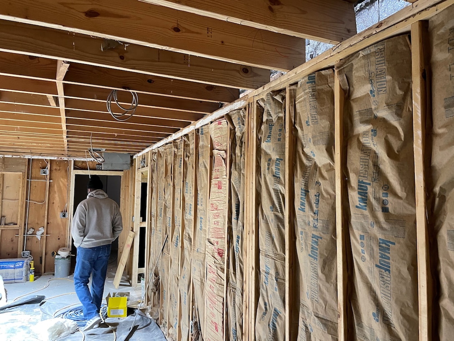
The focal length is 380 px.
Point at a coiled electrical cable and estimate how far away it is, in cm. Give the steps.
Location: (80, 315)
Opposite edges: (54, 316), (107, 313)
Apparent span = √((107 − 54)² + (316 − 313)²) = 53 px
True span ≈ 67.9 cm
Distance = focal length × true span ÷ apparent span = 380 × 67.9 ÷ 53 = 486.8 cm
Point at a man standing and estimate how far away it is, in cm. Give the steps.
Location: (94, 246)
Opposite edges: (87, 329), (98, 176)
Apparent span = √((98 − 87)² + (329 − 176)²) = 153 px
True span ≈ 195.3 cm
Distance = focal length × true span ÷ apparent span = 380 × 195.3 ÷ 153 = 485.1 cm
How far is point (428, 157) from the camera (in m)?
2.017
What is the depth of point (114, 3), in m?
2.372
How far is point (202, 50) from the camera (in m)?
2.504
